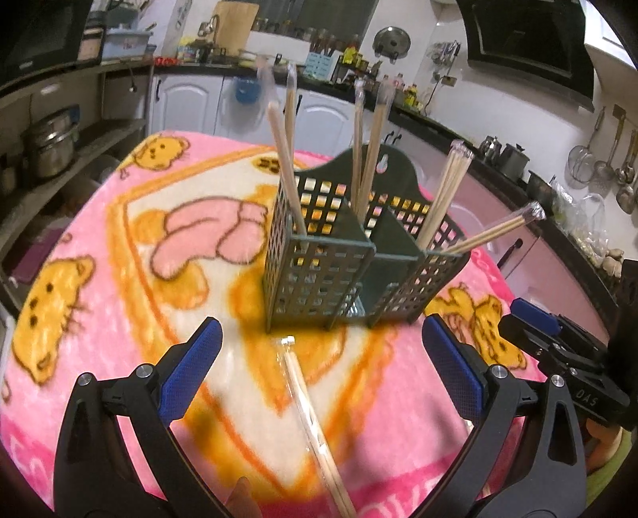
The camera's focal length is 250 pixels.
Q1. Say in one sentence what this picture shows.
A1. A dark green slotted holder with wrapped chopsticks stands on a pink cartoon-print cloth in a kitchen, with black grippers reaching in from the bottom and right.

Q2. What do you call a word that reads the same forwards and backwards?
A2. It is called a palindrome.

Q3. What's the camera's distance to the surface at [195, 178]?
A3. 14.4 inches.

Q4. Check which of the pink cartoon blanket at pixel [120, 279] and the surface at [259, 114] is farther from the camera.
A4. The surface at [259, 114].

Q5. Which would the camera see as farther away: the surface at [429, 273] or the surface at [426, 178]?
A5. The surface at [426, 178].

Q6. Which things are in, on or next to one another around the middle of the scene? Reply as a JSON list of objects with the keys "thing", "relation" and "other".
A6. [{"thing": "wrapped chopsticks", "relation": "in", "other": "dark green slotted holder"}, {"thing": "dark green slotted holder", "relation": "on", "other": "pink cartoon cloth"}, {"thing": "single wrapped pair of chopsticks", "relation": "on", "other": "pink cartoon cloth"}]

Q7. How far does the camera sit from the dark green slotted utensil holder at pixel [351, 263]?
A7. 7.0 inches.

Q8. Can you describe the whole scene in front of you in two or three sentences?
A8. You are in a kitchen, facing a surface covered by a pink cloth with yellow cartoon animals. A dark green slotted holder on it contains several wrapped sets of chopsticks, and one more set lies in front of it. Behind are white cabinets under a black counter, utensils hanging on the right wall, and metal pots on a shelf to the left.

